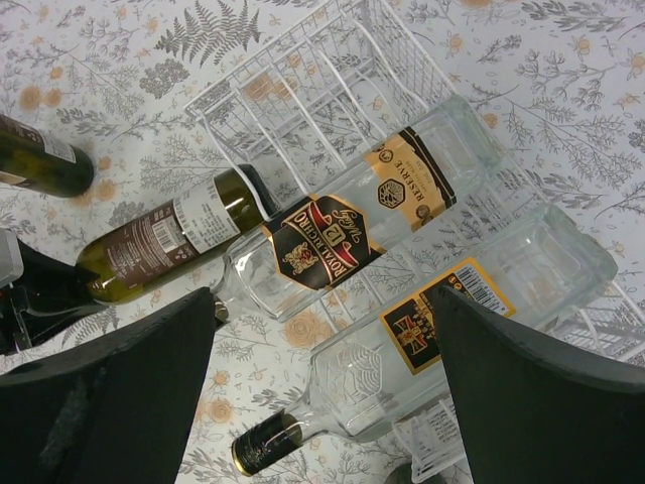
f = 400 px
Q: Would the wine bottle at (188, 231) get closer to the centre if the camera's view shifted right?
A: no
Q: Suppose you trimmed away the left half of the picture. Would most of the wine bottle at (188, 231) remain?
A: no
